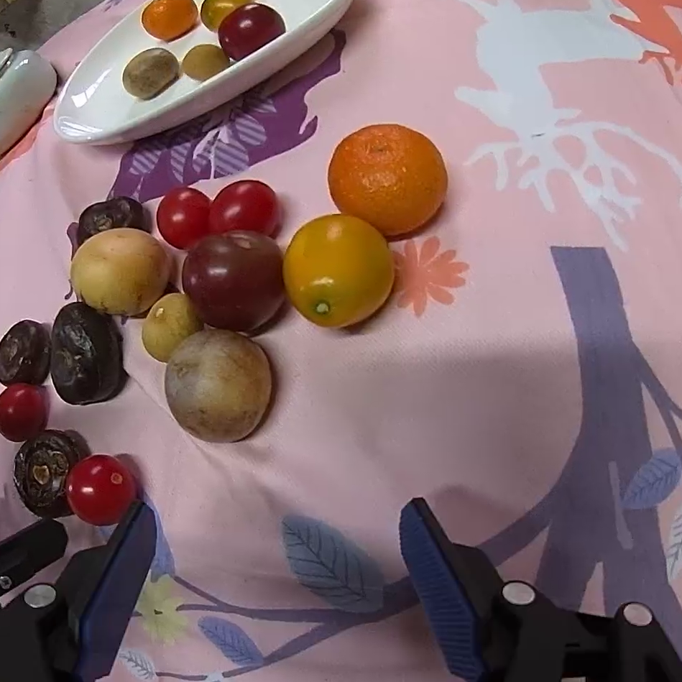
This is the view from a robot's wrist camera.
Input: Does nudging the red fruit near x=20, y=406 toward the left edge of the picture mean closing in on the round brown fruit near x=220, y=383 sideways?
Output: no
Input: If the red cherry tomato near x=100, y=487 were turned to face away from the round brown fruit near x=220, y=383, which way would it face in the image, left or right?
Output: left
